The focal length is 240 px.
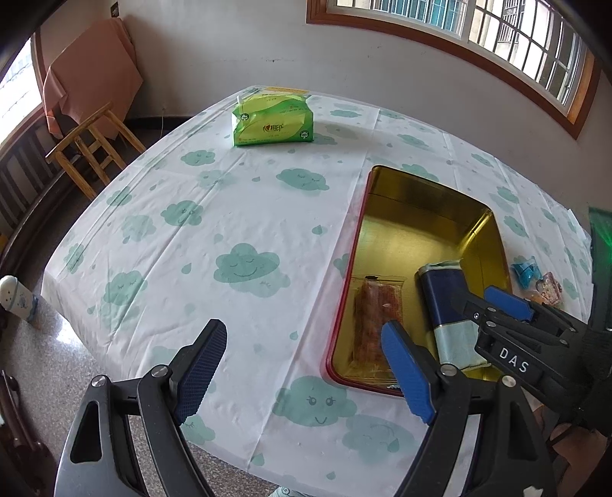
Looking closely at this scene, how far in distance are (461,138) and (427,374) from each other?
1.311m

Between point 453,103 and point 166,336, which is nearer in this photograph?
point 166,336

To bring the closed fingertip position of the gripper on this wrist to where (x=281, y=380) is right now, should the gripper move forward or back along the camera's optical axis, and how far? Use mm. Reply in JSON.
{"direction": "forward", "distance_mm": 47}

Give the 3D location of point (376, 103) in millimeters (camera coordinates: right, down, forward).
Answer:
(369, -801, 968)

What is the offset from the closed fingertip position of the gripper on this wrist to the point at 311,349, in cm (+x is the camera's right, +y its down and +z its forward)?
(0.7, 4.2, 6.2)

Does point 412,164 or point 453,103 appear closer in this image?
point 412,164

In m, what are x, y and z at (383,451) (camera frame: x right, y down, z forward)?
(0.067, 0.162, 0.142)

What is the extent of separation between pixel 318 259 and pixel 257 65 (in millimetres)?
1381

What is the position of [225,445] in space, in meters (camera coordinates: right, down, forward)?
(-0.066, 0.153, 0.142)

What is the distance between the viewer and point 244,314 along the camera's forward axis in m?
0.207

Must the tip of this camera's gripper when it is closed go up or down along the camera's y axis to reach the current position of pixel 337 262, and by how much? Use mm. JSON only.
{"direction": "up", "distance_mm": 32}

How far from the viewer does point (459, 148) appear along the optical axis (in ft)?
1.352

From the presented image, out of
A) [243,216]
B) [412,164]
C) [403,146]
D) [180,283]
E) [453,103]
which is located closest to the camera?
[180,283]

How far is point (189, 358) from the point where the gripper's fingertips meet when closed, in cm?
6.9

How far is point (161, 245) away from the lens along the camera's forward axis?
0.243m

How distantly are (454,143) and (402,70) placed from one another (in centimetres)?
72.1

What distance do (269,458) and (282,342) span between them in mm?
106

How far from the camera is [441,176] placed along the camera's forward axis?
337 mm

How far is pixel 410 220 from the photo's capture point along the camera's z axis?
0.276m

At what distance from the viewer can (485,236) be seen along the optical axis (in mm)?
239

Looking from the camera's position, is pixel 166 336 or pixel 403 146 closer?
pixel 166 336

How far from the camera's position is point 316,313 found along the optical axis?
0.211m

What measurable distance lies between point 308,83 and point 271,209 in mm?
1155

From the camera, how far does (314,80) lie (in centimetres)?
98.6

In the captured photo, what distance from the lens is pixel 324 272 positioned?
0.233m

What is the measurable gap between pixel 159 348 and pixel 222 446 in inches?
4.21

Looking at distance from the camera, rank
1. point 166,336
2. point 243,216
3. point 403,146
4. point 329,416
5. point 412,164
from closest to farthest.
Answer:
point 329,416, point 166,336, point 243,216, point 412,164, point 403,146
